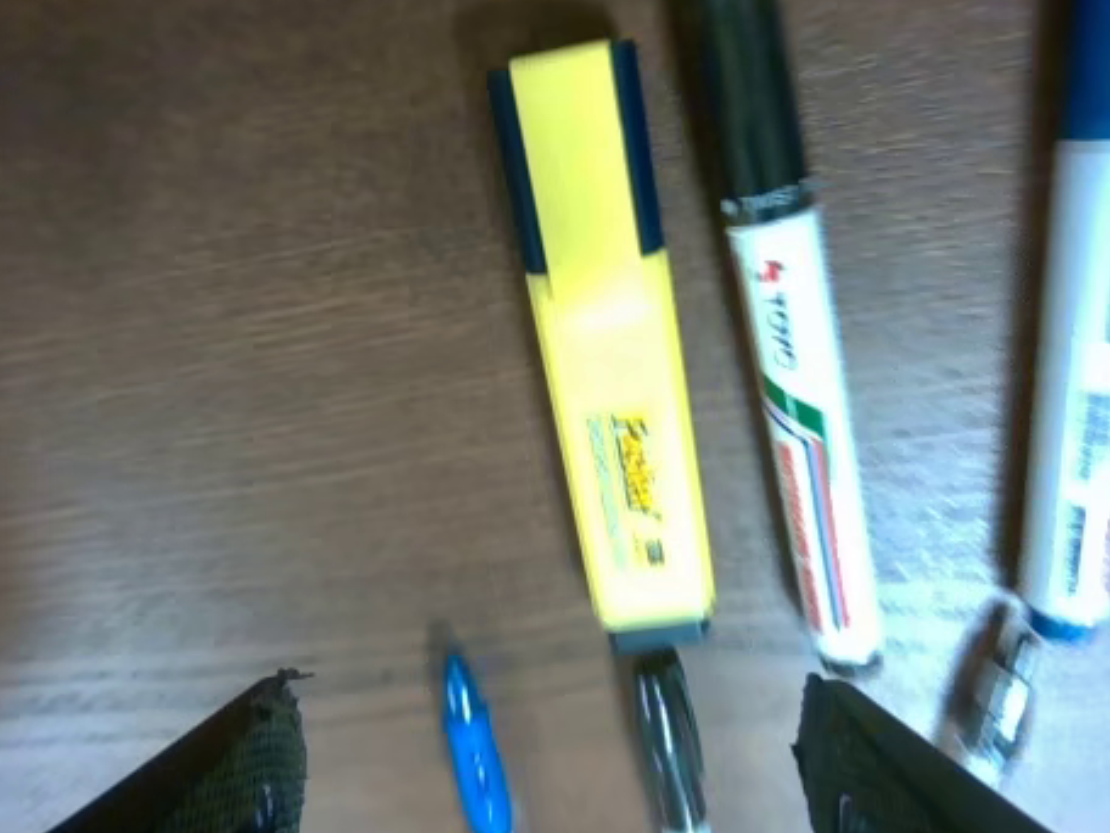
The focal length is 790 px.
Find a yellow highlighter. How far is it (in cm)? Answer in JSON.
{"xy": [568, 91], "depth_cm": 12.2}
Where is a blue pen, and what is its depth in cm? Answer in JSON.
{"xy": [1069, 539], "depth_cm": 15.2}
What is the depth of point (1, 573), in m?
0.18
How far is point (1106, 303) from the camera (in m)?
0.13
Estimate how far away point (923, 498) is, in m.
0.17
